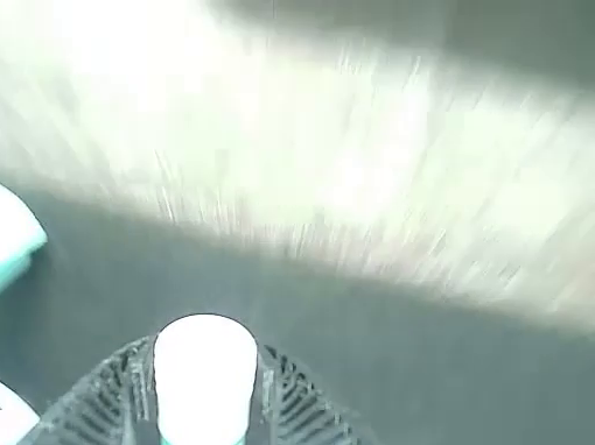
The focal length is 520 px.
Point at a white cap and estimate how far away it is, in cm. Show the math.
Location: (204, 352)
Opposite edges: (156, 384), (253, 384)
Size in the image = 253 − 156 = 97 px
Real size ≈ 2.2 cm
Depth = focal length × real size / size in the image = 520 × 2.2 / 97 = 11.8 cm
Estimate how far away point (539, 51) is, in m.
0.241
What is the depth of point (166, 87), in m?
0.230
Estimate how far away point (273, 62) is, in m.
0.231
